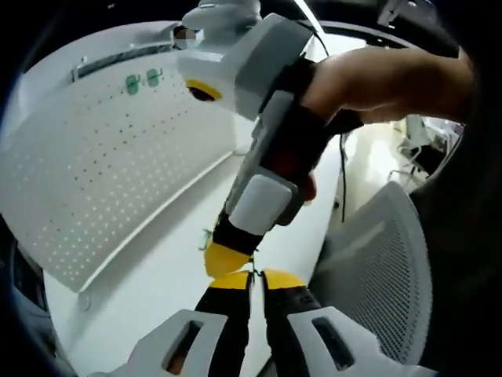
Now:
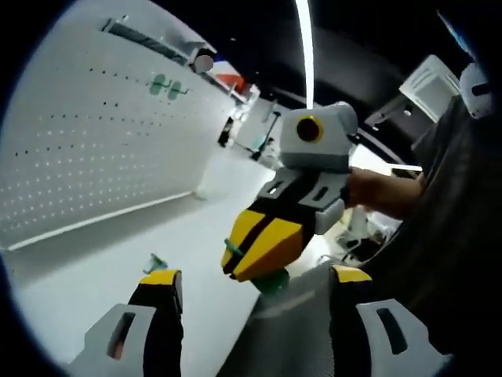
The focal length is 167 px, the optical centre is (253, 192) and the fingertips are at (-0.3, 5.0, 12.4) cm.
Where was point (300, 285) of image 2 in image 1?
[364, 217]
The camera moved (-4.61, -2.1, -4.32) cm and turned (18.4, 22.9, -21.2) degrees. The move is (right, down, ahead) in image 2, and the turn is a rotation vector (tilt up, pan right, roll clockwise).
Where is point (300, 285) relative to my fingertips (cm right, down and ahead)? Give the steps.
Same point in image 1: (364, 217)
Lens distortion: too large to triangulate
Depth by eye ≈ 28.7 cm
Right of the camera ≈ 9.3 cm
Down from the camera ≈ 18.6 cm
From the fingertips = (right, down, depth) - fingertips = (9.3, 18.6, 28.7) - (-0.3, 5.0, 12.4) = (9.6, 13.6, 16.3) cm
Would the fingertips close on that exact spot? no
